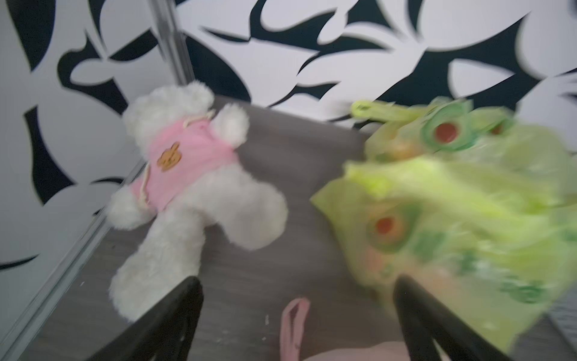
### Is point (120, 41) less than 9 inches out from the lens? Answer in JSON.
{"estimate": false}

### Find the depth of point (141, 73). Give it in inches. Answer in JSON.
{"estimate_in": 15.3}

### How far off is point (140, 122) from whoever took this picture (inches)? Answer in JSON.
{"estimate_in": 10.2}

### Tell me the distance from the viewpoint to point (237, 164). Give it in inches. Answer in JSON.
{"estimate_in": 10.5}

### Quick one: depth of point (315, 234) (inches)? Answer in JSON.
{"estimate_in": 12.7}

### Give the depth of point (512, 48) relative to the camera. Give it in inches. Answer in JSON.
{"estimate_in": 13.7}

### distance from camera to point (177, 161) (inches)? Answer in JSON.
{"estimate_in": 9.6}

